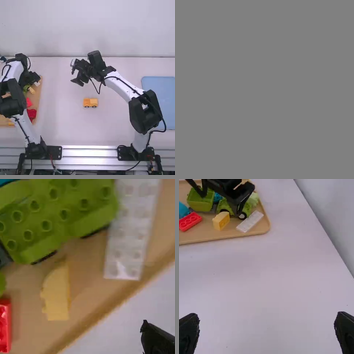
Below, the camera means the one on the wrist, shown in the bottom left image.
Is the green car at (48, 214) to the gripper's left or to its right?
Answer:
Left
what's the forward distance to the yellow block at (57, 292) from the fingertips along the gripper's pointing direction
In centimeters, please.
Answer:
4.6 centimeters
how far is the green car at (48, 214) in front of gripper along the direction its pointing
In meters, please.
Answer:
0.061 meters
